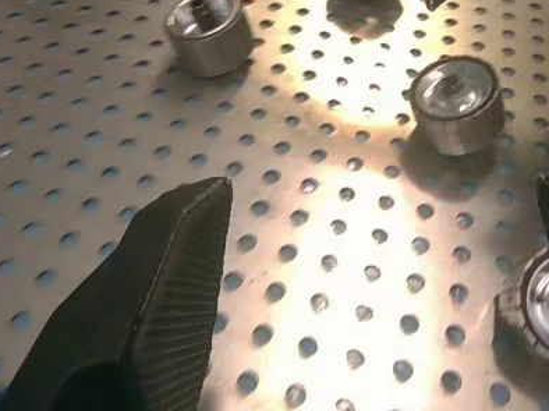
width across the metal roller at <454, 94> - 3.4 centimetres
